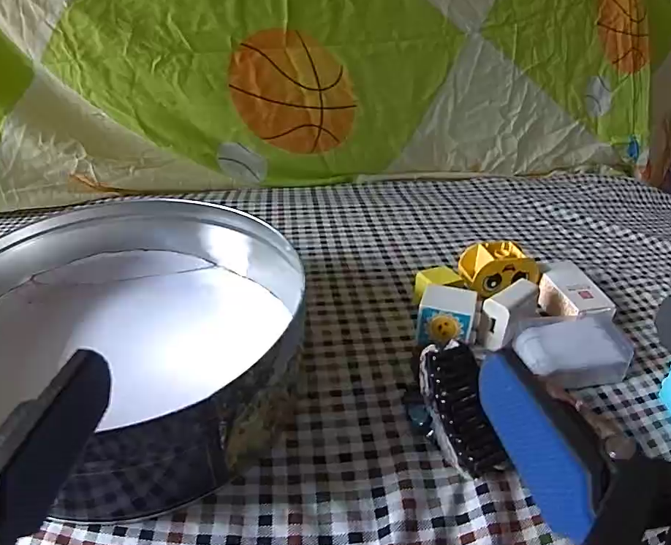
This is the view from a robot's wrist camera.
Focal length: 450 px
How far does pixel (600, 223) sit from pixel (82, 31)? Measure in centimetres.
66.4 cm
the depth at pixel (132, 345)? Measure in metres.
0.286 m
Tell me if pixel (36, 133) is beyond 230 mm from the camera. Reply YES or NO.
YES
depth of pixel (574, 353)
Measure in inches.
10.4 in
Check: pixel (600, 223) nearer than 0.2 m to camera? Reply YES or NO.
NO
